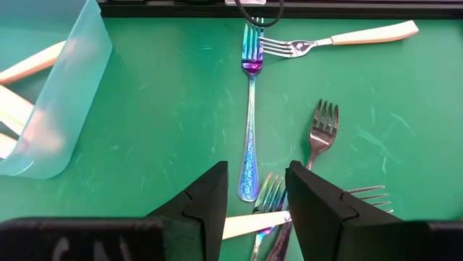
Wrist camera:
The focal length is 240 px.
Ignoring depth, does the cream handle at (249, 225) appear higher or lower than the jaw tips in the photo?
In the photo, the cream handle at (249, 225) appears lower than the jaw tips.
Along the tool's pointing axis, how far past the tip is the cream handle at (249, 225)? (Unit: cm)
6.8 cm.
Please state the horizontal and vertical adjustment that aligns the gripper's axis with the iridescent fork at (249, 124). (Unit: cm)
Move the gripper 0.5 cm to the right and 2.4 cm down.
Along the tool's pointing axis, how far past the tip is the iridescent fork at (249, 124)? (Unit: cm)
14.0 cm.
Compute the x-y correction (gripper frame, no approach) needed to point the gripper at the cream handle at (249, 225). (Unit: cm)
The alignment correction needed for the cream handle at (249, 225) in the end effector's frame is 0.2 cm to the right and 9.3 cm down.
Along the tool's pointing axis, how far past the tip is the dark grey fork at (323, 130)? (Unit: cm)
12.6 cm.
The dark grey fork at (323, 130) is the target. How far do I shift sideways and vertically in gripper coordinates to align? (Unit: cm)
The sideways and vertical offset from the gripper's axis to the dark grey fork at (323, 130) is 7.8 cm to the right and 2.6 cm down.
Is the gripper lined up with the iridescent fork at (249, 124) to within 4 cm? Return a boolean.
True
